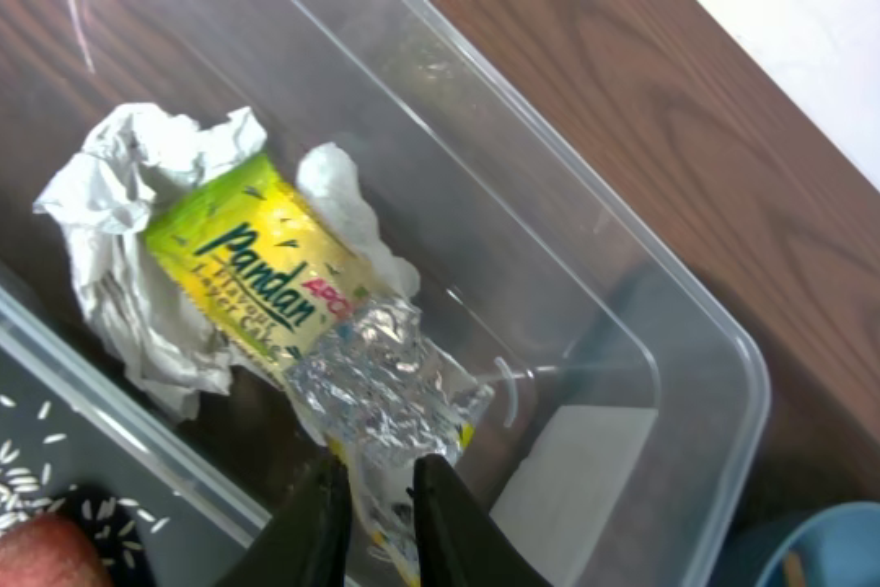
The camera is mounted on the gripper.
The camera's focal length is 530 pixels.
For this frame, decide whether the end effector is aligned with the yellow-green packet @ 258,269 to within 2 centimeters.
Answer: no
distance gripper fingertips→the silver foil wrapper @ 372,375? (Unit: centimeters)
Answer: 7.7 centimeters
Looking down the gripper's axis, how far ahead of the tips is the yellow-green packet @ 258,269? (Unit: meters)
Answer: 0.095 meters
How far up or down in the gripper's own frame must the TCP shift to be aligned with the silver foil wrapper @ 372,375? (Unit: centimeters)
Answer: down 2.8 centimeters
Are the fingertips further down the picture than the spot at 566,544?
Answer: no
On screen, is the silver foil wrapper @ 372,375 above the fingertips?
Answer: yes
